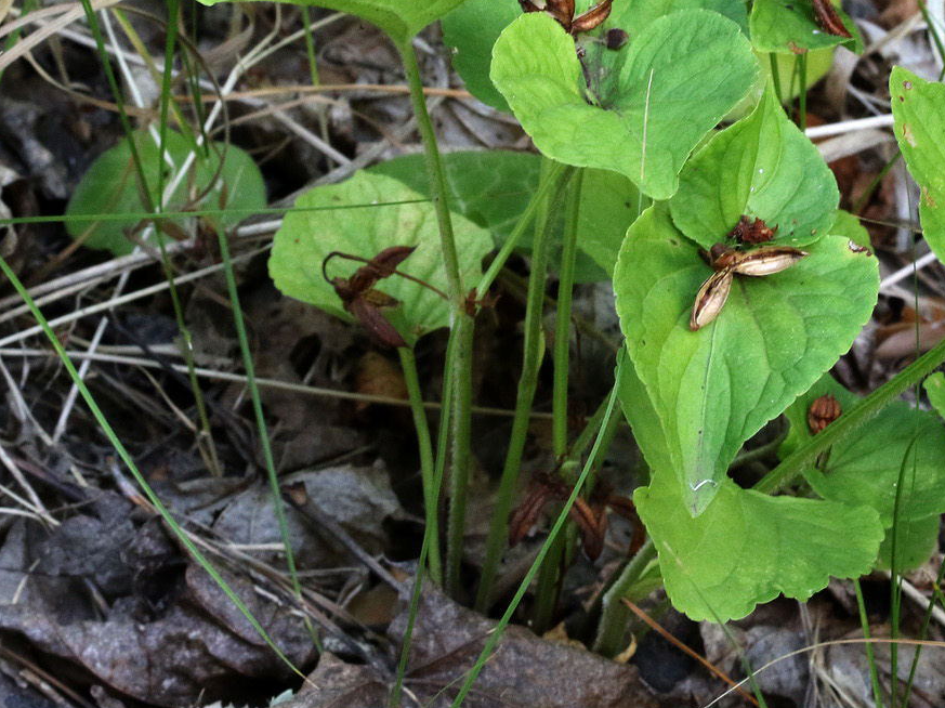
Input: Please give distance of the green leaf cluster located at (x=748, y=171) from the split seed pod located at (x=739, y=269). Use centimetres.
Output: approx. 1.7 cm
Input: what is distance of the green leaf cluster located at (x=748, y=171) to the camera
Use centimetres.
Output: approx. 30.5 cm
Input: How far does the camera sit from the plant stem located at (x=453, y=350) (centimetres)?
Output: approx. 35.0 cm
